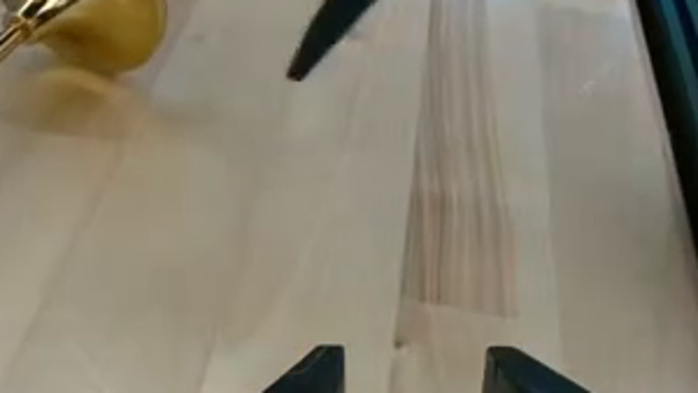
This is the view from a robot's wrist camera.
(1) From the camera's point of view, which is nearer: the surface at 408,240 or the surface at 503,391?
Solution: The surface at 503,391 is closer.
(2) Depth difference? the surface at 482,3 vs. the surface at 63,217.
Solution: Looks like 119 mm.
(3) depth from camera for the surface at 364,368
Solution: Somewhere near 200 mm.
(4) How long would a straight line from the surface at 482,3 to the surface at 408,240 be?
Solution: Roughly 152 mm.
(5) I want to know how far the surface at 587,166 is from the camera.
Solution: Maybe 272 mm.
